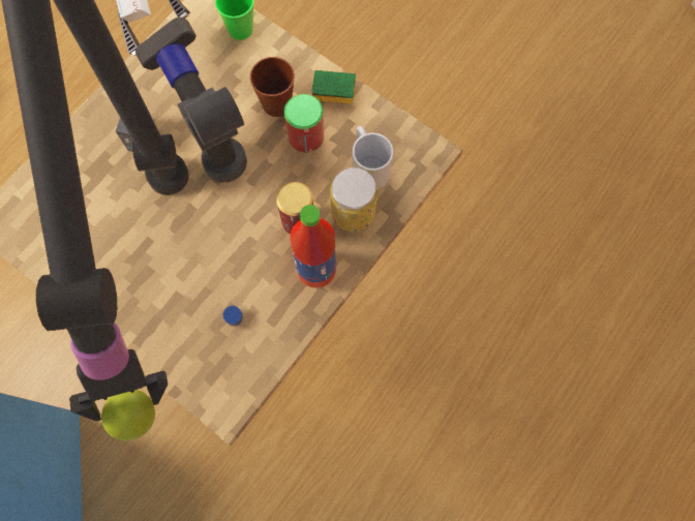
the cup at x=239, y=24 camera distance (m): 1.46
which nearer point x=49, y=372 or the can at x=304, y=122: can at x=304, y=122
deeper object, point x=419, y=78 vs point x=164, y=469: point x=419, y=78
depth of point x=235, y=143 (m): 1.42
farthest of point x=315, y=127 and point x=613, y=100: point x=613, y=100
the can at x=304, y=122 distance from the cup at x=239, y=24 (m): 0.29
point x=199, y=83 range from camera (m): 1.33
